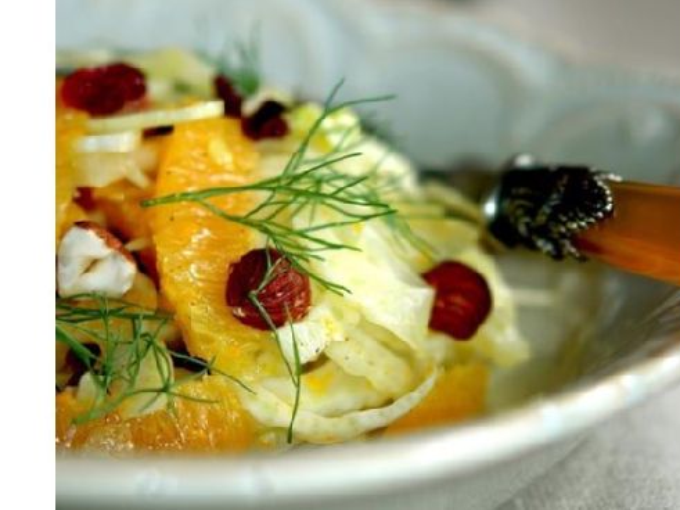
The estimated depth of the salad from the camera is 12 in.
